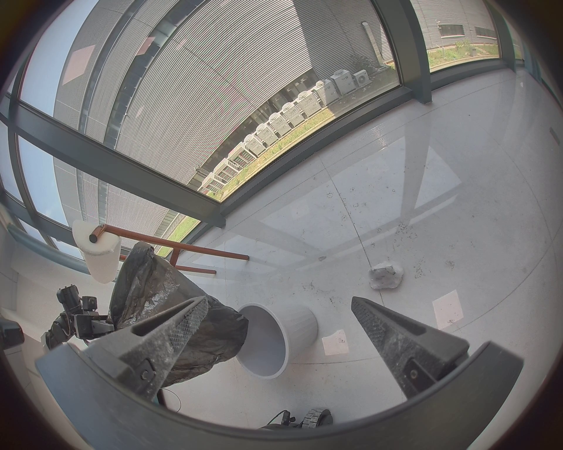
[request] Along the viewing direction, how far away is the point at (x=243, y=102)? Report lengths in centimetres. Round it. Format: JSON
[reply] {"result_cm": 57}
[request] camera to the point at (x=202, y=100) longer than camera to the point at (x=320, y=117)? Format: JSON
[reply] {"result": false}
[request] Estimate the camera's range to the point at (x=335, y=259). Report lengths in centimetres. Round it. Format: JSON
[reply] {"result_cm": 55}
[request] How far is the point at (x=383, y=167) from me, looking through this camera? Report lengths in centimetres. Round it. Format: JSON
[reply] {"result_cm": 52}
